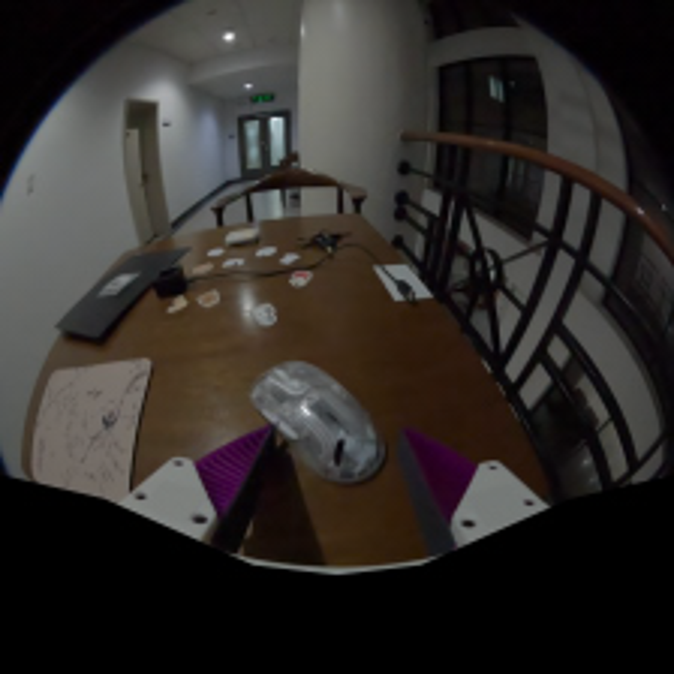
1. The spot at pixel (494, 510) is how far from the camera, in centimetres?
Roughly 6.5 cm.
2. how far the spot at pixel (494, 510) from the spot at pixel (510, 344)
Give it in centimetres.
Roughly 81.2 cm.
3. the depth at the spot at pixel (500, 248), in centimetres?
Roughly 304.7 cm.
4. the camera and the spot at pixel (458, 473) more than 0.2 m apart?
No.
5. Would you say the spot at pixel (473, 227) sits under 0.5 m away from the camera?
No.
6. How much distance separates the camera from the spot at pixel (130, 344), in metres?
Roughly 0.277 m.
